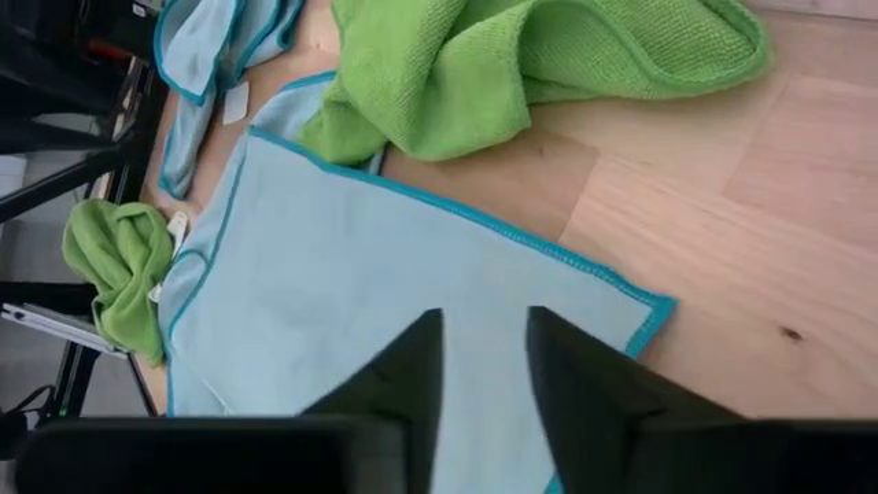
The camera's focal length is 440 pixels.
end effector approach offset of the small white tag at (239, 93) (centimeters) ... 35.3
finger-to-blue cloth at (327, 251) gap (centimeters) ... 21.9
alignment offset from the gripper's centerline to the small white tag at (239, 93) (centimeters; positive means right and down) ... [-20.5, -4.8]
